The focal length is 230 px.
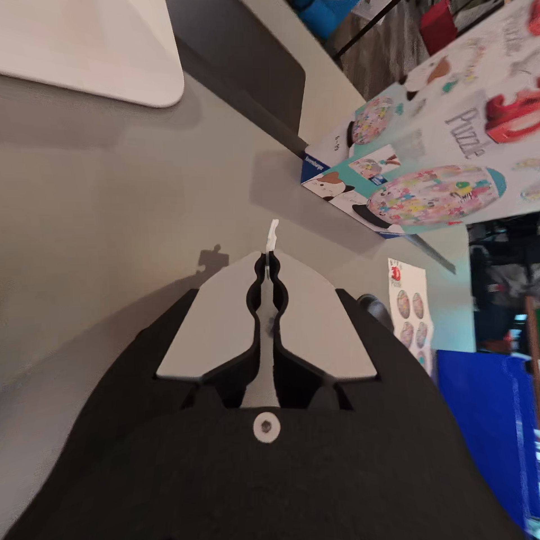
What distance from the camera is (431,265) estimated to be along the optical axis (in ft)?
1.527

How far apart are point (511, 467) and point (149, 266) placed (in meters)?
0.541

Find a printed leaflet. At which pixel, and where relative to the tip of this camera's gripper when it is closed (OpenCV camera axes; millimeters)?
(409,309), offset (234, 76, 235)

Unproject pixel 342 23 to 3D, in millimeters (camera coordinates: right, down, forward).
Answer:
(542, -1855, 1703)

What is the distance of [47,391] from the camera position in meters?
0.113

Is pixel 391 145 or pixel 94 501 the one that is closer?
pixel 94 501

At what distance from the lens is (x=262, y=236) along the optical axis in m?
0.206

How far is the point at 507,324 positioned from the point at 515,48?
219.7 centimetres

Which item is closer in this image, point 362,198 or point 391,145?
point 391,145

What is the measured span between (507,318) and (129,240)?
7.636 ft

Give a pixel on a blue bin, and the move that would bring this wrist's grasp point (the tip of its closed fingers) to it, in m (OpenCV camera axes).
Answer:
(482, 432), offset (0.337, 0.267, 0.215)

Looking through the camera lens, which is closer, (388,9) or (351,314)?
(351,314)

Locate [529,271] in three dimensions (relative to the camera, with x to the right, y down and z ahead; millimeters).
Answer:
(1744, 10, 1521)

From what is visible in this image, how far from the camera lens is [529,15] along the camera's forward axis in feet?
0.386

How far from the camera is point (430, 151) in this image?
17.9 cm

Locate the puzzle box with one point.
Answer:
(409, 181)

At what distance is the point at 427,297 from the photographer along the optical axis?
0.432 m

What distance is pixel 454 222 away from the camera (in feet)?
0.907

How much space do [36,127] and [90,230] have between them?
0.192 feet

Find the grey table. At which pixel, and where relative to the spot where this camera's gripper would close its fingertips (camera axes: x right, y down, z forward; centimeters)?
(117, 219), offset (-9.2, -2.1, -0.4)

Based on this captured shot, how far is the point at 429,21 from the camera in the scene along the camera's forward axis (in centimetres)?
289.2
